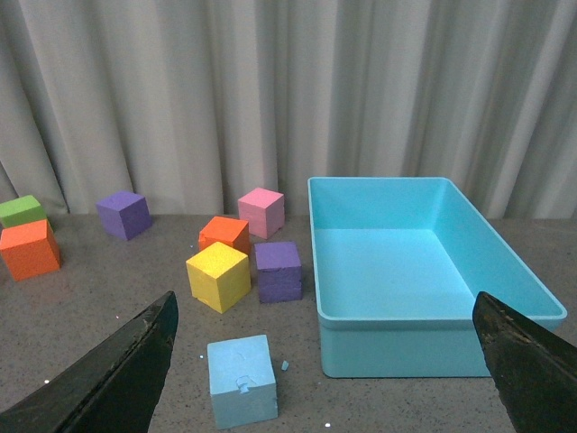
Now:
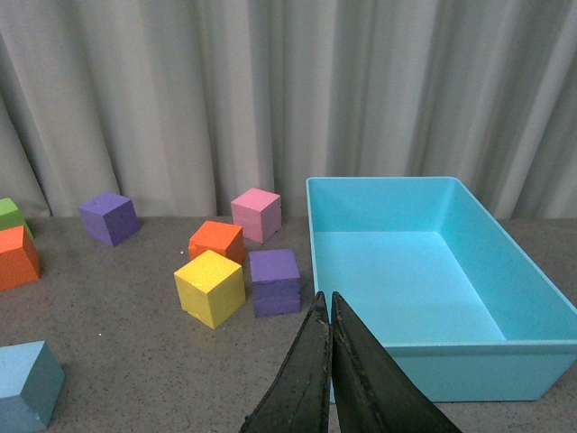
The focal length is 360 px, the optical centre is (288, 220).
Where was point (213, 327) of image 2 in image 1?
[221, 311]
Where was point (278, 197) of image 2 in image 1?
[281, 195]
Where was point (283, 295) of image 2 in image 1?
[286, 283]
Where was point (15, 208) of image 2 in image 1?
[38, 204]
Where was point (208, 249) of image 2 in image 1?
[217, 241]
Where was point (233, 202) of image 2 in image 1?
[240, 200]
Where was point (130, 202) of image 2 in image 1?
[143, 200]
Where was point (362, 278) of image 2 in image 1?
[360, 270]
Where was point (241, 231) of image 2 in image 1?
[247, 226]
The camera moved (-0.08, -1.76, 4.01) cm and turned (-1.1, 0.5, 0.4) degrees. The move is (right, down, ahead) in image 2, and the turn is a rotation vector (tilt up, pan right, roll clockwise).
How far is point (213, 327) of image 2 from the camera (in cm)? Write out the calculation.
Same point in image 1: (221, 311)
Lens distortion: small
Without the rotation = (221, 311) rotated by (1.1, -0.5, -0.4) degrees = (219, 304)
Shift in y = 304 - 327 = -23 px
Pixels from centre = 304 - 220 = 84 px
Depth = (focal length × move down - pixels from centre × move ahead) / shift = (360 × (-1.76) - 84 × 4.01) / (-23) = (-633.6 - 336.84) / (-23) = -970.44 / (-23) = 42.2 cm
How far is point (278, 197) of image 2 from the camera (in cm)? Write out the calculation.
Same point in image 1: (281, 195)
Lens distortion: small
Without the rotation = (281, 195) rotated by (1.1, -0.5, -0.4) degrees = (278, 188)
Shift in y = 188 - 197 = -9 px, too small to triangulate
Depth ≈ 60.1 cm
